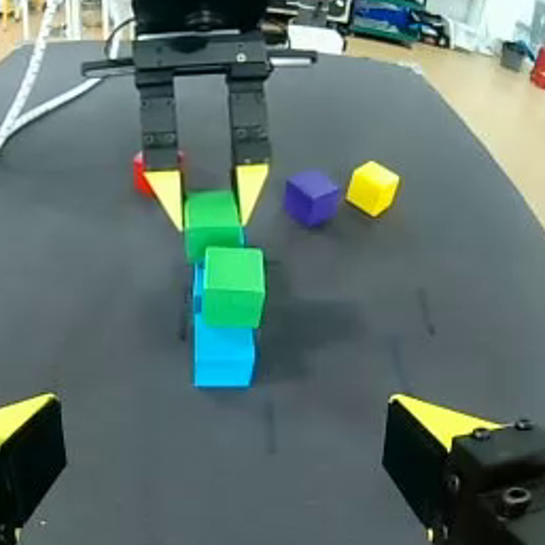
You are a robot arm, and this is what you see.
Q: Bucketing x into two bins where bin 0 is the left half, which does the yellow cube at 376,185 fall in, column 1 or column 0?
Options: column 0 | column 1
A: column 1
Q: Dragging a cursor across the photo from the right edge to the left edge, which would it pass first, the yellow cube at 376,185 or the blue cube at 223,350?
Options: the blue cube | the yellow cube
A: the yellow cube
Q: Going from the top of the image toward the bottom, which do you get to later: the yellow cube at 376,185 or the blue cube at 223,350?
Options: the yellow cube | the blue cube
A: the blue cube
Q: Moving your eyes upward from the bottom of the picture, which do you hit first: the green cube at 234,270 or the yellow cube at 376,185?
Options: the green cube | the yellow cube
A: the green cube
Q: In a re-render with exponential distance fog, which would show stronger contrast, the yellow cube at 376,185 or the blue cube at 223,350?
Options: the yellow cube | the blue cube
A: the blue cube
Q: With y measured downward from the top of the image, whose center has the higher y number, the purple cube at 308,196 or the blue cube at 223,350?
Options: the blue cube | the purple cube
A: the blue cube
